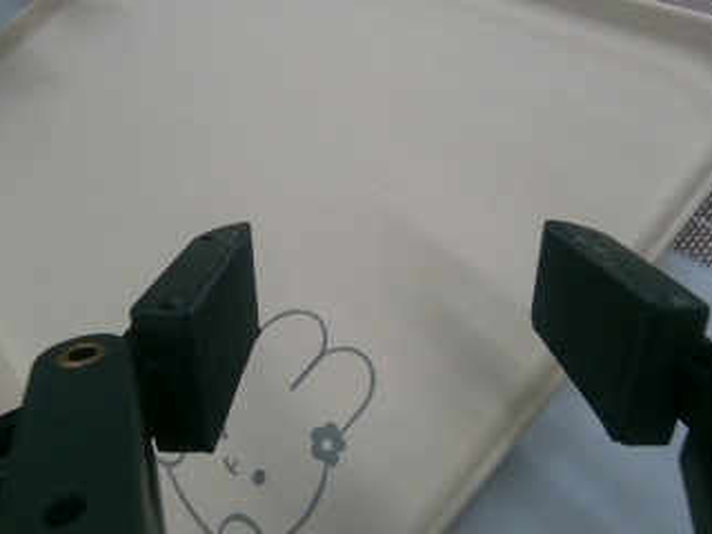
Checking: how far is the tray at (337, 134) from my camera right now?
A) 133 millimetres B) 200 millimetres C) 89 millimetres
B
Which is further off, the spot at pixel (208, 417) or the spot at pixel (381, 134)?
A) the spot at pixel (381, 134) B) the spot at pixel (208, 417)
A
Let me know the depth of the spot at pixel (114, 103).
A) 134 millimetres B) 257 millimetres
B
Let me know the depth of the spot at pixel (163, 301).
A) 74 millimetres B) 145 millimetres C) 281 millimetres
A
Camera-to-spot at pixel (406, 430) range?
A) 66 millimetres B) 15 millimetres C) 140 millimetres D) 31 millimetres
C
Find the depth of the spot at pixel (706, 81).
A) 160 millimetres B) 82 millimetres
A
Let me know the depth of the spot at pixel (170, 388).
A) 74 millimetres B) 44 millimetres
A
